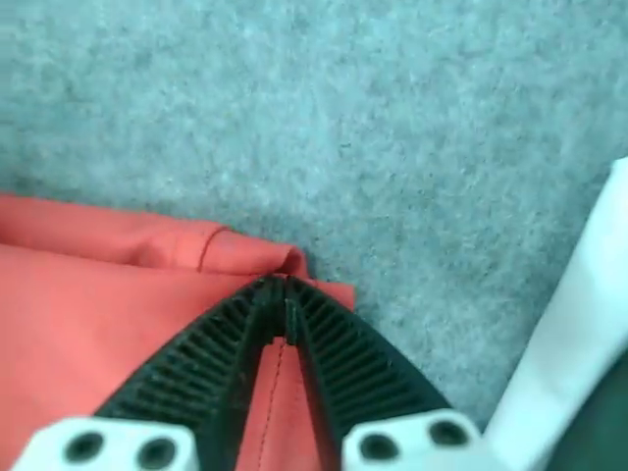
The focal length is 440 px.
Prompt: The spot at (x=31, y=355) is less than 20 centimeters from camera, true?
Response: yes

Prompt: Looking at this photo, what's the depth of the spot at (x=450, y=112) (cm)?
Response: 12.1 centimeters

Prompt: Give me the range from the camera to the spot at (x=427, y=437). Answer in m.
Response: 0.076 meters

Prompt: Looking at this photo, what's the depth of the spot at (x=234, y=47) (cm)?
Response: 11.9 centimeters

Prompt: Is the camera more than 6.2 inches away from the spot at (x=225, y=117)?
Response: no

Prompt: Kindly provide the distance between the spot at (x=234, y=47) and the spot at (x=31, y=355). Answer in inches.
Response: 4.2 inches

